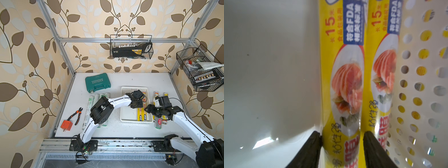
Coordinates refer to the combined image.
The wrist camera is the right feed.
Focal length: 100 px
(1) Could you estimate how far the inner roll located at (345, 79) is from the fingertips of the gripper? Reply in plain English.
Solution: The inner roll located at (345, 79) lies roughly 6.1 cm from the fingertips.
